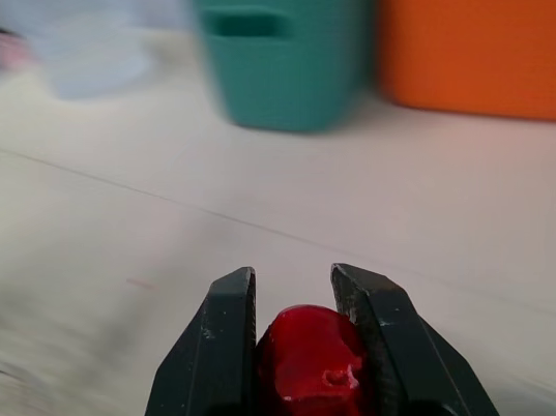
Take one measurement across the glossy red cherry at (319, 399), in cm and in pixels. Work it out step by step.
Physical span ≈ 1.8 cm
Edge pixels: (257, 403), (373, 396)
Apparent span = √((373 − 257)² + (403 − 396)²) = 116 px
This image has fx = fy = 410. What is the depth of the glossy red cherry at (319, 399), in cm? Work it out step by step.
Distance from the camera = focal length × physical span / apparent span = 410 × 1.8 / 116 = 6.4 cm
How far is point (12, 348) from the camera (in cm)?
29.2
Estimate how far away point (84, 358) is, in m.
0.271
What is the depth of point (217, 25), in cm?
35.5
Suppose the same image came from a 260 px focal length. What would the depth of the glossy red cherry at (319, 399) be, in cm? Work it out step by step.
Distance from the camera = focal length × physical span / apparent span = 260 × 1.8 / 116 = 4.0 cm
